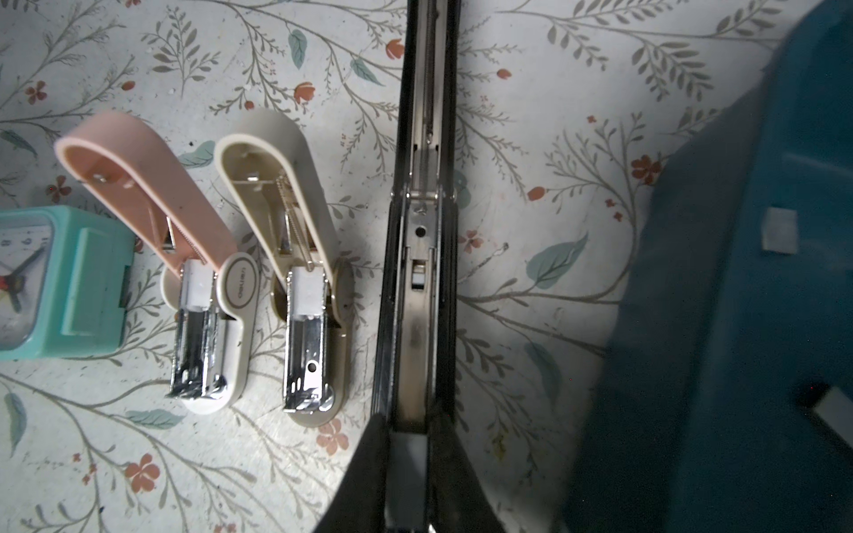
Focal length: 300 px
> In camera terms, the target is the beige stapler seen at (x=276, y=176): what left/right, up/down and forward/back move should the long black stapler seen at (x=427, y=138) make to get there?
left by 4.5 centimetres, down by 2.4 centimetres, back by 3.5 centimetres
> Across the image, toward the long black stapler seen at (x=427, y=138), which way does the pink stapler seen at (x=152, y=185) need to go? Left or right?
right
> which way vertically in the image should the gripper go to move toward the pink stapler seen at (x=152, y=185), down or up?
up
